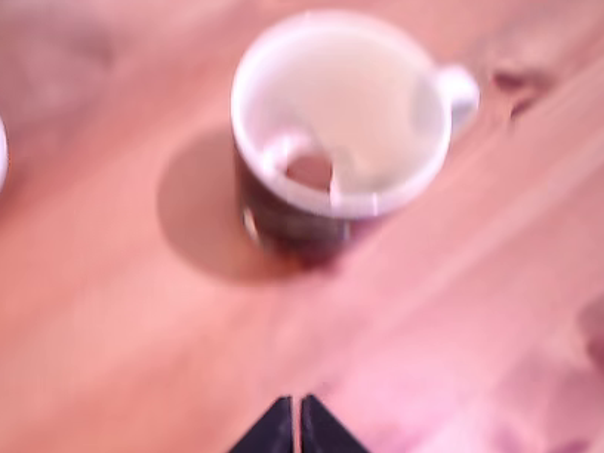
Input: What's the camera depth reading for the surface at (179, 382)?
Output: ~27.2 cm
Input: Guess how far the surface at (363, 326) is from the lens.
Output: ~29.4 cm
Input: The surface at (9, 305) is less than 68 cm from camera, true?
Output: yes
